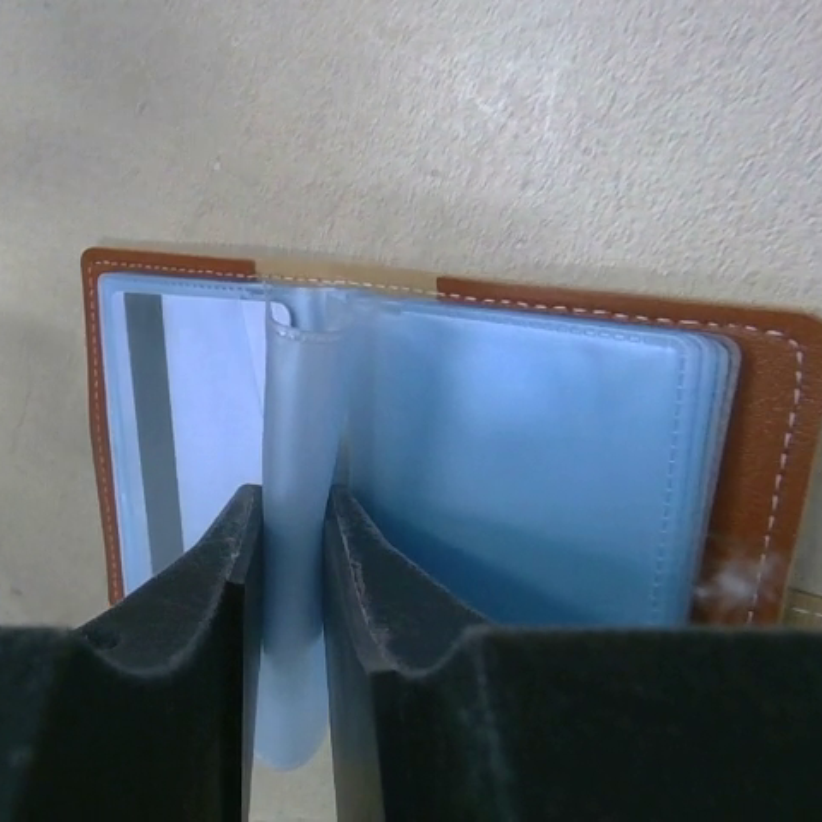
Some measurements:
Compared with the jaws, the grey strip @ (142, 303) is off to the left.
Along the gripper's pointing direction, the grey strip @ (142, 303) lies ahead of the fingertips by 4.8 centimeters.
